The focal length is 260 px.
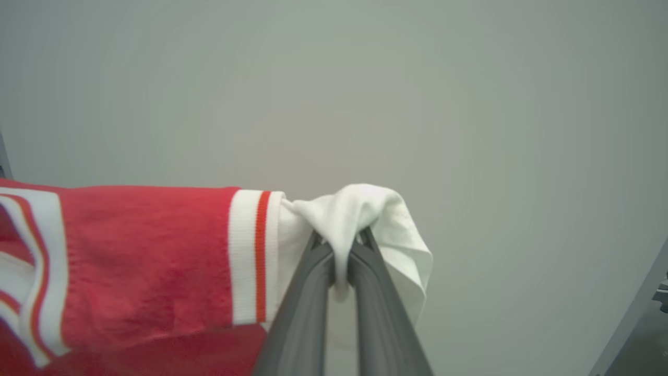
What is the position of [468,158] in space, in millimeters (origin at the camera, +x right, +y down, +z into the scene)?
(162, -34, 303)

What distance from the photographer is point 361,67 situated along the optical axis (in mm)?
287

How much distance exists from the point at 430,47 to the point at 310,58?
0.439 feet

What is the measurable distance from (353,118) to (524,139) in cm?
20.1

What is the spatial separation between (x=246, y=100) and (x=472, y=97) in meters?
0.26

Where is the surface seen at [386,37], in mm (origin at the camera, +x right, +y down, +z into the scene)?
(60, -165, 280)

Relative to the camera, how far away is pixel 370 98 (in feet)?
0.96

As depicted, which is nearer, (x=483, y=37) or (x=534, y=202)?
(x=483, y=37)

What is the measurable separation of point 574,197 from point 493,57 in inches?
7.74

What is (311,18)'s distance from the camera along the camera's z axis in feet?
0.92

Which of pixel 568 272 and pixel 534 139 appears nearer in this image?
pixel 534 139

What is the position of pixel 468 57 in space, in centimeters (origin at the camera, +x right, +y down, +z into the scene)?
(15.1, -14.4, 28.0)

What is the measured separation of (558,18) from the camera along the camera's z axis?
265mm

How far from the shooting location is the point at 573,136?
0.29 metres

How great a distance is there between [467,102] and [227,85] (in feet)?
0.92

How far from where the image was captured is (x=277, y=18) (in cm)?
28.2

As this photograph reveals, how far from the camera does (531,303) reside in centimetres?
33.8

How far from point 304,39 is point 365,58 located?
2.79 inches

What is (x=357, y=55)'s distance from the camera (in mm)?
285

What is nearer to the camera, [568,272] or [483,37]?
[483,37]

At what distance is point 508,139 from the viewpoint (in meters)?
0.29
